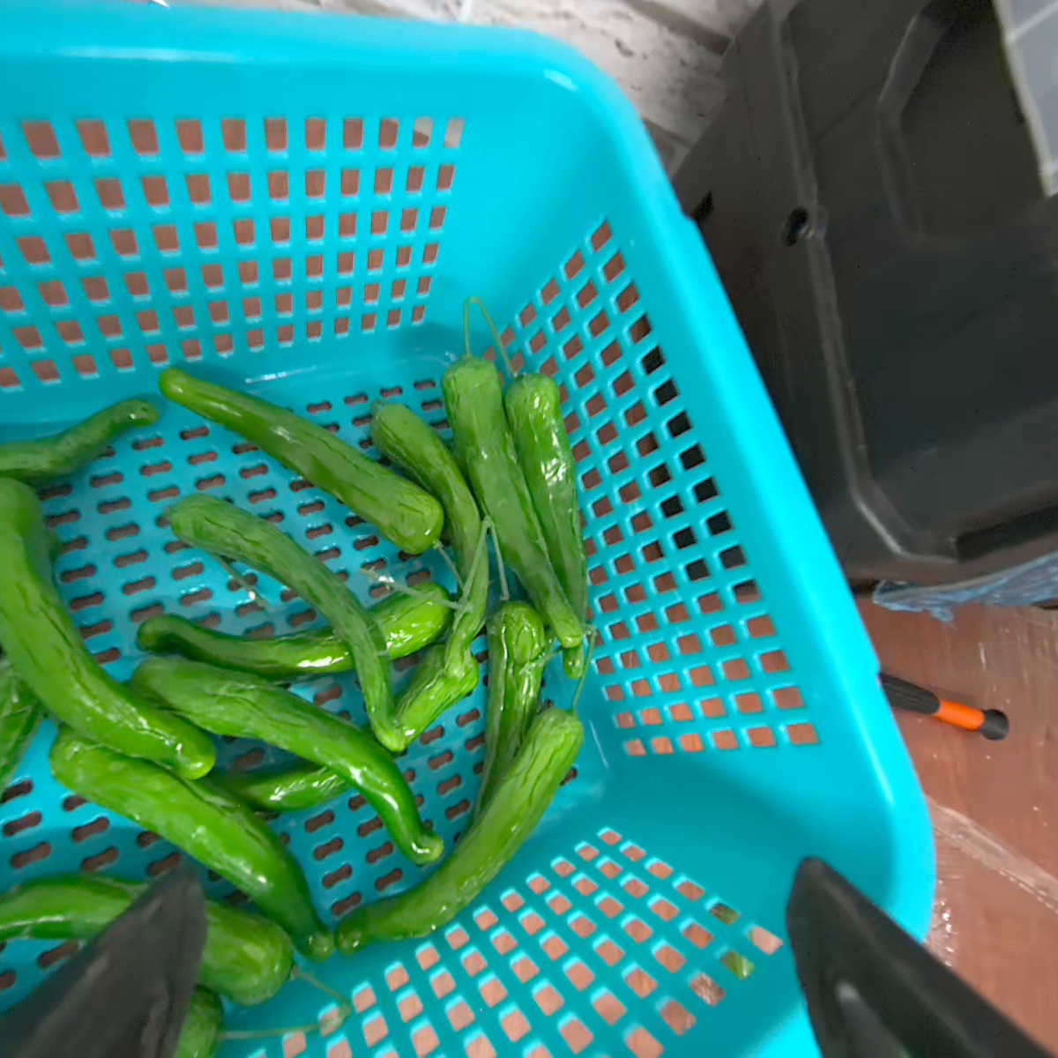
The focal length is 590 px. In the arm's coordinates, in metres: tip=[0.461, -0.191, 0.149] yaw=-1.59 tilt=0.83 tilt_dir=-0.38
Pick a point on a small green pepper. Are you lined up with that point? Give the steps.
Small green pepper: pixel (406, 916)
Going straight down, the gripper lands at: (390, 803)
Gap right in the image: about 0.008 m
Gap up in the image: about -0.031 m
Image right, in the arm's axes = (cos(yaw), sin(yaw)) = (cos(-1.59), sin(-1.59)) = (-0.019, -1.000)
Image up, in the arm's axes = (-sin(yaw), cos(yaw)) = (1.000, -0.019)
Move = gap right * image right + gap up * image up = 0.008 * (-0.019, -1.000) + (-0.031) * (1.000, -0.019) = (-0.031, -0.007) m
Goal = tip + move = (0.461, -0.191) + (-0.031, -0.007) = (0.430, -0.198) m
Length of the move = sqrt((-0.031)^2 + (-0.007)^2) = 0.032 m
Lined up (within 0.02 m)? 0.032 >= 0.02, so no
